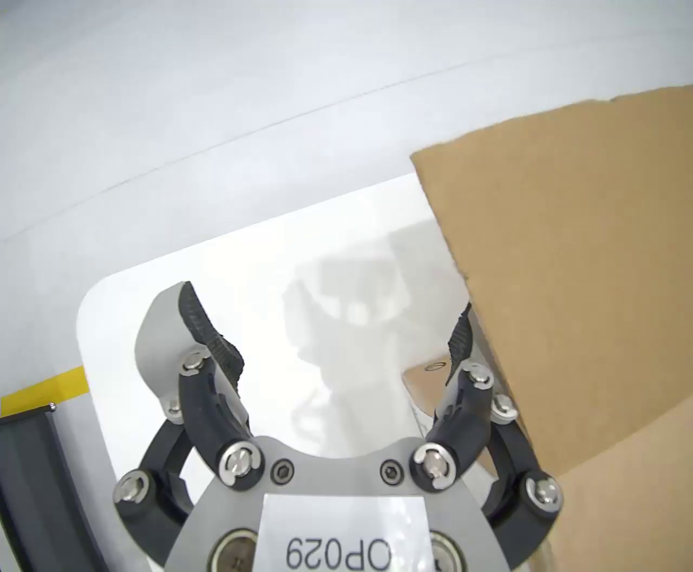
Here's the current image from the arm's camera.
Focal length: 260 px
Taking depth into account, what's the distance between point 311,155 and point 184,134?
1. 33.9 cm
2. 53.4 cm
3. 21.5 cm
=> 1. 33.9 cm
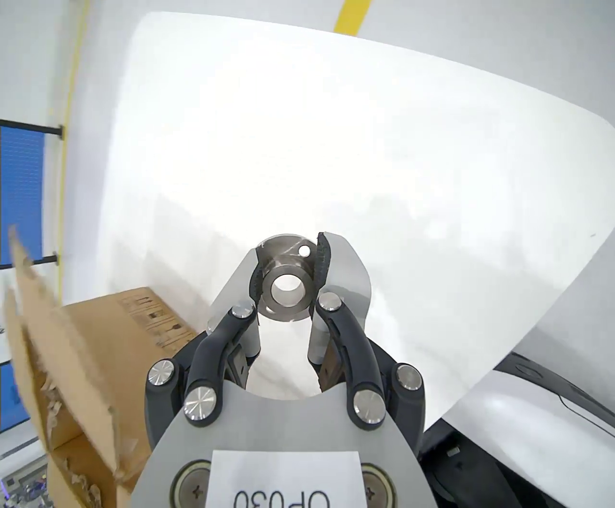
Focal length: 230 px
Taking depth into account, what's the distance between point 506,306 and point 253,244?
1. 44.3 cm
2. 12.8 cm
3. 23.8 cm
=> 3. 23.8 cm
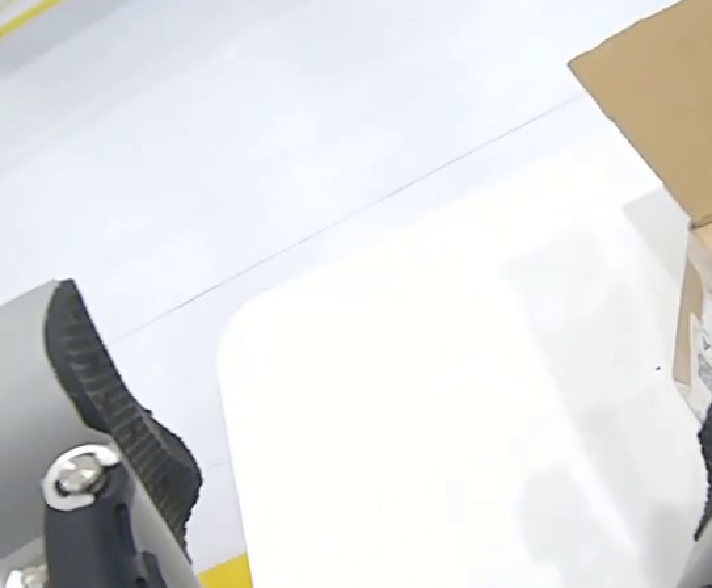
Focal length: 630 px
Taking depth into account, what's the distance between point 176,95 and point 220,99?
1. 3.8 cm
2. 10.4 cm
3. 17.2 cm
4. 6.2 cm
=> 3. 17.2 cm
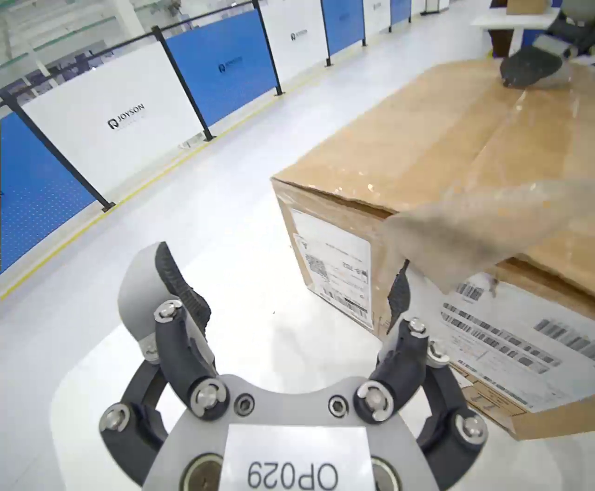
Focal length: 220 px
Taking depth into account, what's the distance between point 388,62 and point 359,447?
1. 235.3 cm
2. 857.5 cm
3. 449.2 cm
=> 3. 449.2 cm
